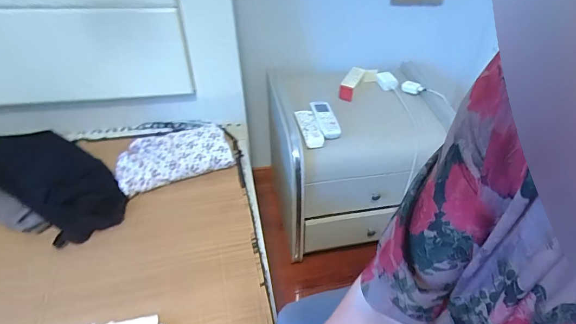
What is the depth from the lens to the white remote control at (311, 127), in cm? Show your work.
Edges: (302, 110), (317, 148)
True size parallel to the image plane: about 10.6 cm
Size in the image = sqrt((317 - 302)^2 + (148 - 110)^2) = 41 px
Focal length: about 370 px
Depth = focal length * true size / size in the image = 370 * 10.6 / 41 = 95.7 cm
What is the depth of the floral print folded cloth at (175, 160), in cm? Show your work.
Edges: (115, 173), (227, 139)
True size parallel to the image plane: about 27.3 cm
Size in the image = sqrt((227 - 115)^2 + (173 - 139)^2) = 117 px
Depth = focal length * true size / size in the image = 370 * 27.3 / 117 = 86.3 cm
